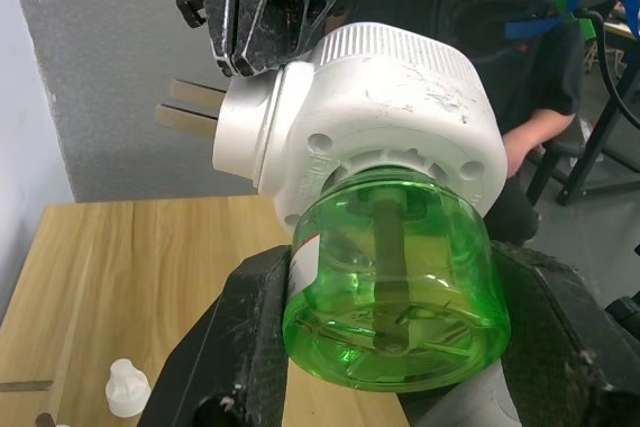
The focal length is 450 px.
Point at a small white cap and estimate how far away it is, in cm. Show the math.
Location: (127, 387)
Opposite edges: (120, 416), (134, 366)
Apparent span = √((134 - 120)² + (416 - 366)²) = 52 px
True span ≈ 3.6 cm
Distance from the camera = focal length × true span / apparent span = 450 × 3.6 / 52 = 31.2 cm
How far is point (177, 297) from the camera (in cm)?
39.5
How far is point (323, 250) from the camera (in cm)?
7.9
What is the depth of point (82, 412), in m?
0.299
